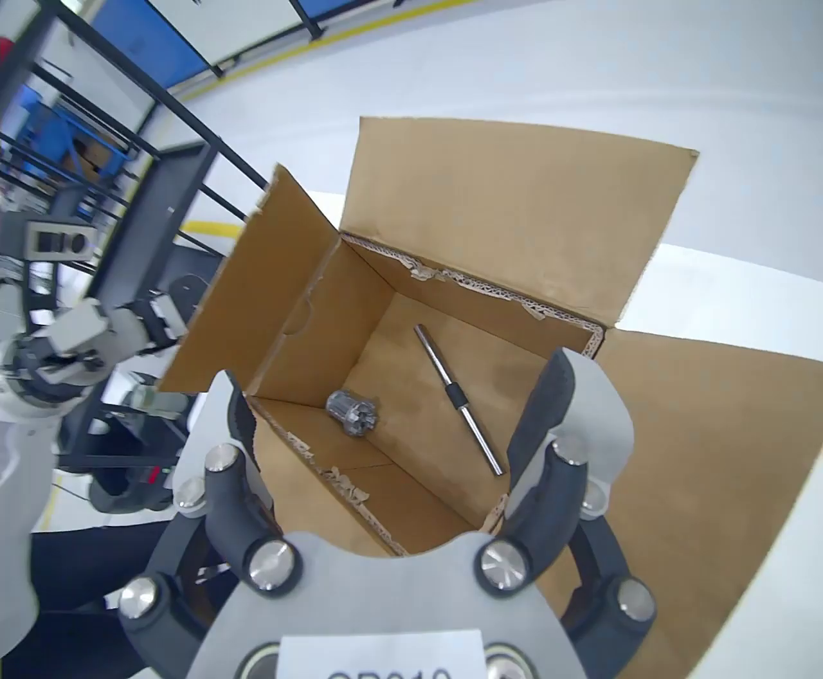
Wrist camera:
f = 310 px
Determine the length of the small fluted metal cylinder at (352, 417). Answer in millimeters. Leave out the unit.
74

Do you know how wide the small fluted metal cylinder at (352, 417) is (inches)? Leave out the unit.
1.7

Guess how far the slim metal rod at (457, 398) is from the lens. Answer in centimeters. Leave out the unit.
39.1

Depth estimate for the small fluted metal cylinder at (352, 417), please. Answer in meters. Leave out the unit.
0.400

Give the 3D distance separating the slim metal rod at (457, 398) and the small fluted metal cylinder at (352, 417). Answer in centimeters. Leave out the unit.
13.5

